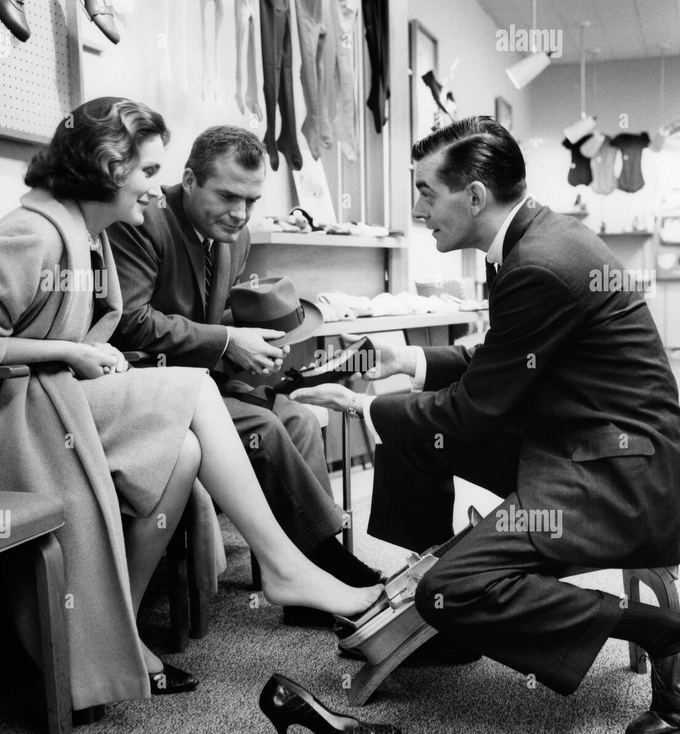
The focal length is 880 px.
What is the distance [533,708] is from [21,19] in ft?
6.78

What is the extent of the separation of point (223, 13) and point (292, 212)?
33.7 inches

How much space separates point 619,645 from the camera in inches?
83.8

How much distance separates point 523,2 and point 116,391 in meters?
7.38

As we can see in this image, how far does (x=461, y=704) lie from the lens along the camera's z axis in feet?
5.92

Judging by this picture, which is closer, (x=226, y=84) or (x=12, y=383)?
(x=12, y=383)

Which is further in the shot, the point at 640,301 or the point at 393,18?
the point at 393,18

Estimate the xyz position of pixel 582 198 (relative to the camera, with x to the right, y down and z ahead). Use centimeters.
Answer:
(285, -197, 1037)

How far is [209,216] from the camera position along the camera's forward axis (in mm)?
2602

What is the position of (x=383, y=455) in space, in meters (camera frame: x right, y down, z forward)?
(0.10, 0.21, 2.09)

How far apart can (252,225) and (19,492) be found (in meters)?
2.25

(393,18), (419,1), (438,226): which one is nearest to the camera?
(438,226)

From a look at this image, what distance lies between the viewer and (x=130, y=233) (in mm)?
2488

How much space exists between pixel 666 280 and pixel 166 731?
31.5 feet

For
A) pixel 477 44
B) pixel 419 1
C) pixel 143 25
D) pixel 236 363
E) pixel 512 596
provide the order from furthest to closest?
pixel 477 44, pixel 419 1, pixel 143 25, pixel 236 363, pixel 512 596

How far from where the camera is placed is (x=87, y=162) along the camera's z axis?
1.91 m

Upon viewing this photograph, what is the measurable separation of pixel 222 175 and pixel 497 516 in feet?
4.50

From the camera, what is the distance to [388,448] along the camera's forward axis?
2087 mm

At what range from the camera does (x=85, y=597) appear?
170cm

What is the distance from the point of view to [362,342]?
220cm

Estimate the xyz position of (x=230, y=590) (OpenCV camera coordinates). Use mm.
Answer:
(-323, 656, 2574)

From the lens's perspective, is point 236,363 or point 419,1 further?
point 419,1

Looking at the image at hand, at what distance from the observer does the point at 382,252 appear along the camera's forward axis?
4.99m
